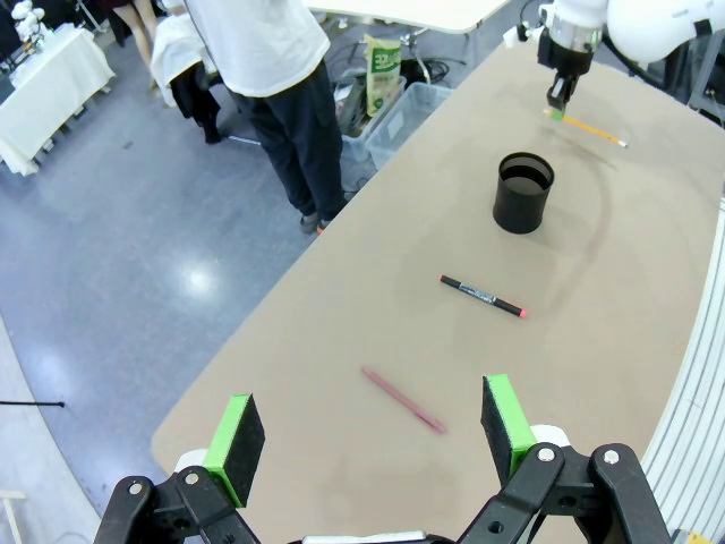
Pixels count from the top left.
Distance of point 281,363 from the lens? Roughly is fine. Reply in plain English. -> It's 58 cm away.
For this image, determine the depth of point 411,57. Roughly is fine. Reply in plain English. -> It's 229 cm away.
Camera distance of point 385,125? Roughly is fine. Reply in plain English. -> 187 cm or so.
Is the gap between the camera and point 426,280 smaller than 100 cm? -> Yes
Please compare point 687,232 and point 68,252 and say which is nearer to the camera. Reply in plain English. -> Point 687,232, I think.
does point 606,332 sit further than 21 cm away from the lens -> Yes
